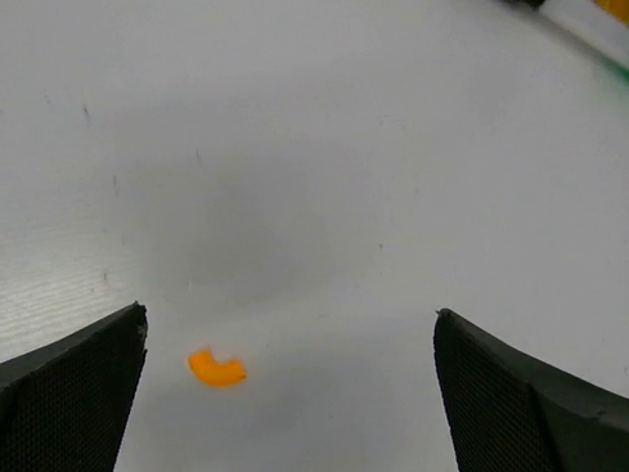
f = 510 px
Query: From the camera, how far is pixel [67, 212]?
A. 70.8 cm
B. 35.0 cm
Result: B. 35.0 cm
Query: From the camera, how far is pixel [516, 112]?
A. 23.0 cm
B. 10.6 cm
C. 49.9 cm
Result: C. 49.9 cm
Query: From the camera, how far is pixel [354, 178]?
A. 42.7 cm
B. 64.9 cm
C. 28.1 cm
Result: A. 42.7 cm
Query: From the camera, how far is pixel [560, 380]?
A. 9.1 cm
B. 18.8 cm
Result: A. 9.1 cm
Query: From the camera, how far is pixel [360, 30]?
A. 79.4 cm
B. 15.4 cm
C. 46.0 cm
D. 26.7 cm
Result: C. 46.0 cm
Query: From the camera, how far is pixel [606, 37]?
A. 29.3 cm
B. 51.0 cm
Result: B. 51.0 cm
